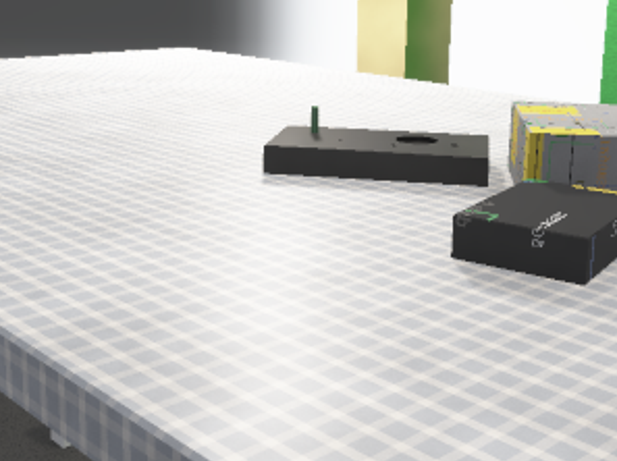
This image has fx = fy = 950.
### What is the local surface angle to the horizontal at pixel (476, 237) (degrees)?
90

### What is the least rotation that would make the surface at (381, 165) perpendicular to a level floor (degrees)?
0

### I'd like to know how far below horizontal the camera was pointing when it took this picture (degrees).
16

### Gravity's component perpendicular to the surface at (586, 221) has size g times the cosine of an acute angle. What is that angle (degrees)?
0

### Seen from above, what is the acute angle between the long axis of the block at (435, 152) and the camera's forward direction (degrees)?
80

